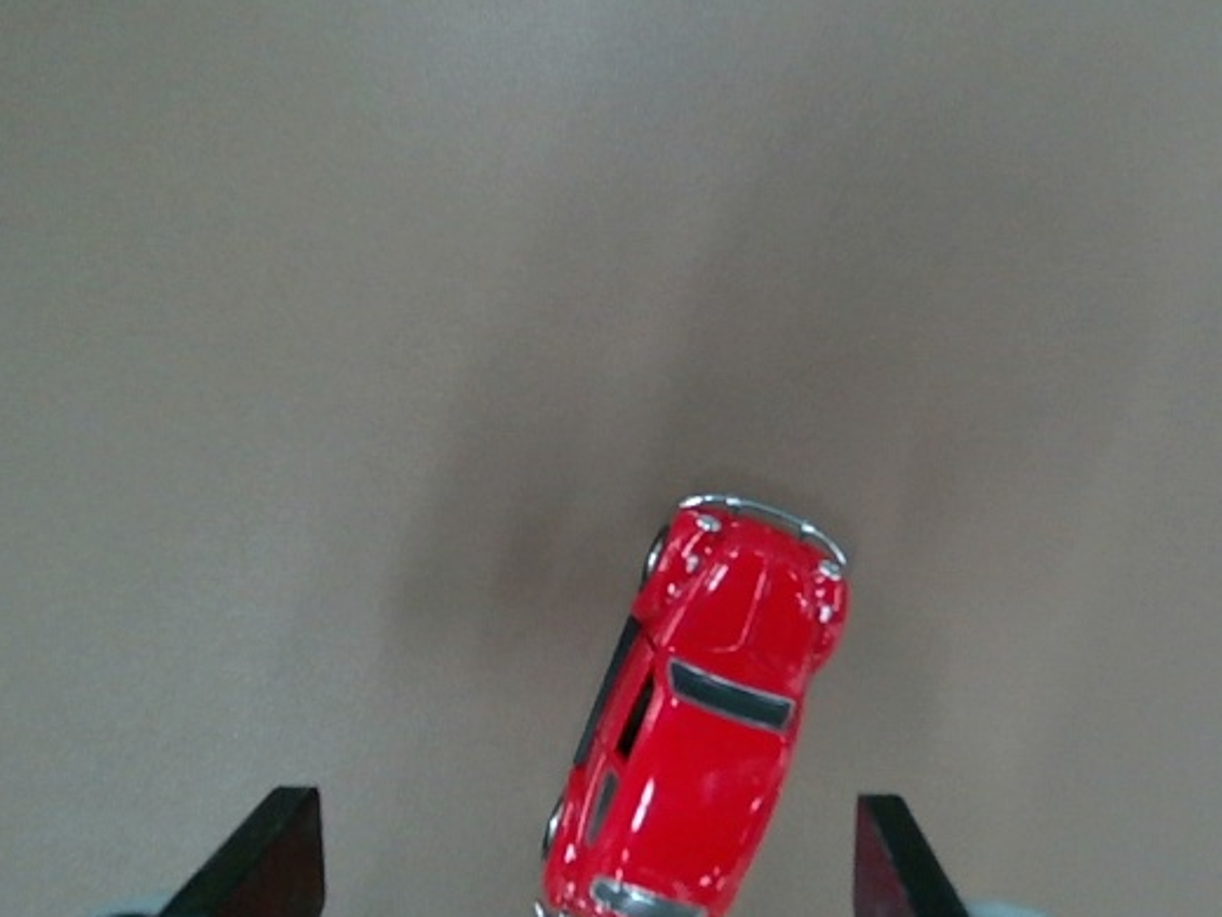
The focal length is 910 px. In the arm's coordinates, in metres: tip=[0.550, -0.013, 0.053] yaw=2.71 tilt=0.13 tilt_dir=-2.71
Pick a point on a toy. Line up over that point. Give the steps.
Toy: pixel (699, 734)
Going straight down, the gripper lands at: (592, 754)
Gap right in the picture ≈ 0.022 m
Gap up in the picture ≈ 0.007 m
Picture right, in the arm's axes = (cos(yaw), sin(yaw)) = (cos(2.71), sin(2.71)) = (-0.908, 0.418)
Picture up, in the arm's axes = (-sin(yaw), cos(yaw)) = (-0.418, -0.908)
Move = gap right · picture right + gap up · picture up = 0.022 · (-0.908, 0.418) + 0.007 · (-0.418, -0.908) = (-0.023, 0.003) m
Target = tip + move = (0.550, -0.013) + (-0.023, 0.003) = (0.527, -0.010) m
Length of the move = √((-0.023)² + 0.003²) = 0.023 m
Lined up already (within 0.02 m)? 0.023 ≥ 0.02, so no
